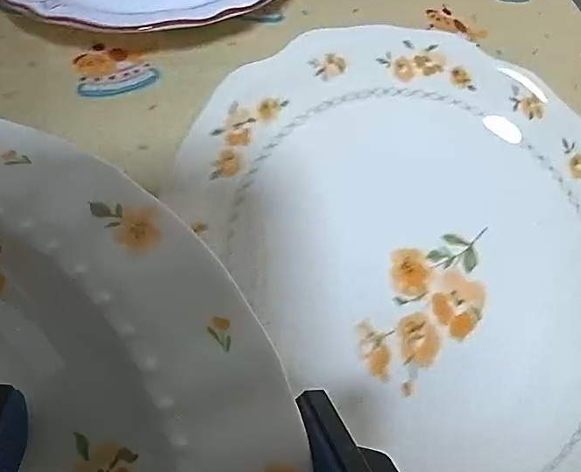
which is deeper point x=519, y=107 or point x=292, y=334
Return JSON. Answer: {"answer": "point x=519, y=107"}
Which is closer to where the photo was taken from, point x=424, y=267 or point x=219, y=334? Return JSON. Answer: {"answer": "point x=219, y=334"}
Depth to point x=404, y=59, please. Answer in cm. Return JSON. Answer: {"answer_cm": 22.1}
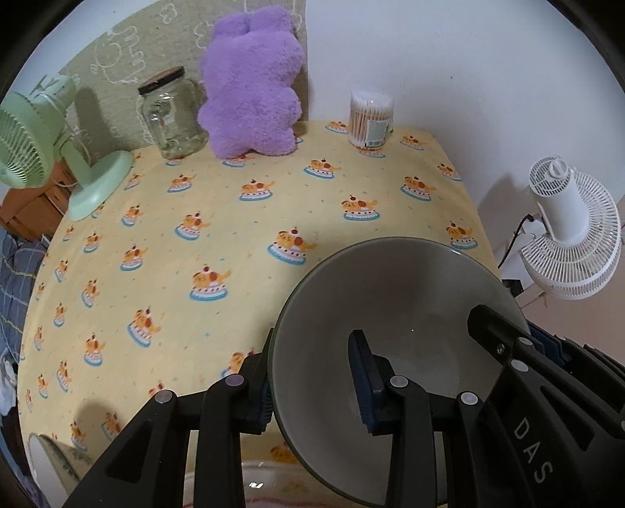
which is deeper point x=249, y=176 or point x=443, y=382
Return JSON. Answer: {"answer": "point x=249, y=176"}
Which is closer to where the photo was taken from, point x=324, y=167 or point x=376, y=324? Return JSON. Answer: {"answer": "point x=376, y=324"}
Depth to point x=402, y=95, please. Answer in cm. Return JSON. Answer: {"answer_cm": 28.4}
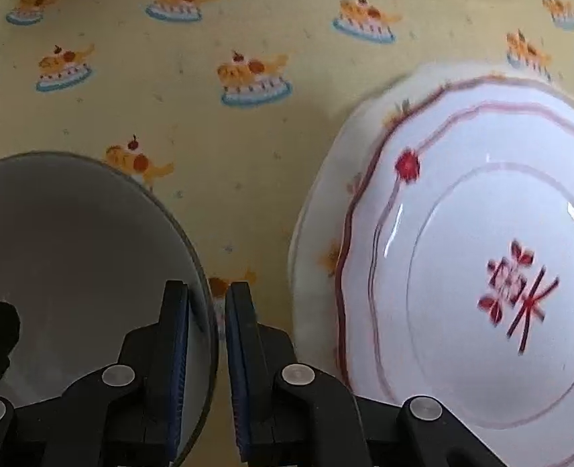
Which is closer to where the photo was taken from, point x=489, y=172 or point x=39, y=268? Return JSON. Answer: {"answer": "point x=39, y=268"}
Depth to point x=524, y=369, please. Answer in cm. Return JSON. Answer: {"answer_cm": 15.4}
